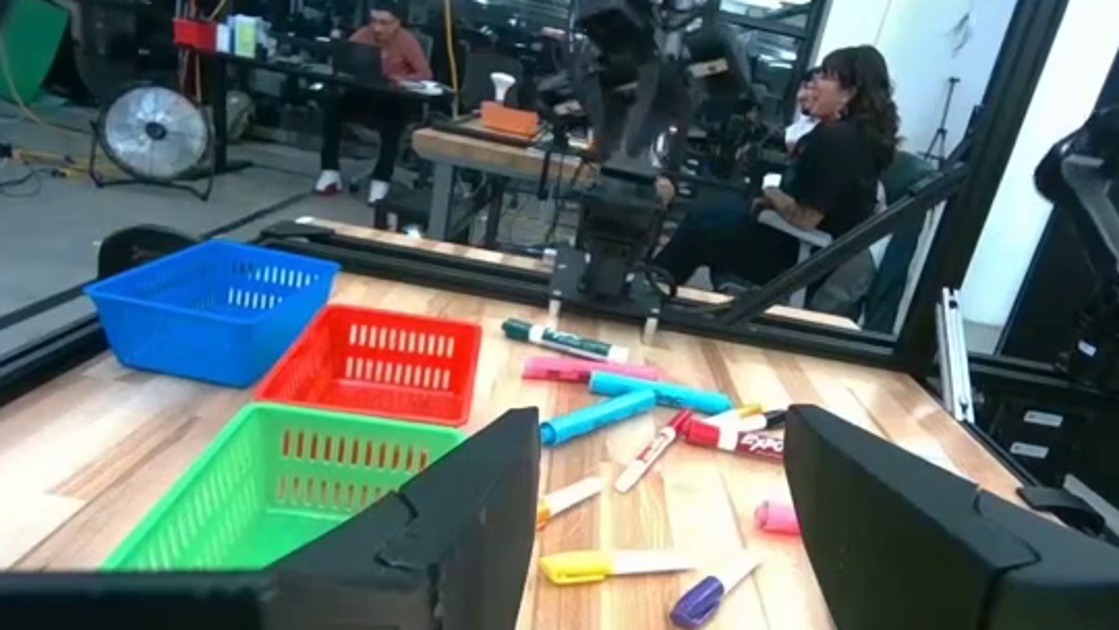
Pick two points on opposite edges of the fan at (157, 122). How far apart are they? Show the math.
Actual span ≈ 51.1 cm
Edge pixels: (149, 184), (162, 87)
Span in the image = sqrt((162 - 149)^2 + (184 - 87)^2) = 98 px
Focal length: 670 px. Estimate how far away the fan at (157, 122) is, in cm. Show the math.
Distance = focal length * actual span / span in the image = 670 * 51.1 / 98 = 349.4 cm
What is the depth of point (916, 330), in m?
0.752
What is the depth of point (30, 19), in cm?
359.7
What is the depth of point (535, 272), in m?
0.795
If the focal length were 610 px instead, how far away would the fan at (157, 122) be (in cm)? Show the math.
Distance = focal length * actual span / span in the image = 610 * 51.1 / 98 = 318.1 cm
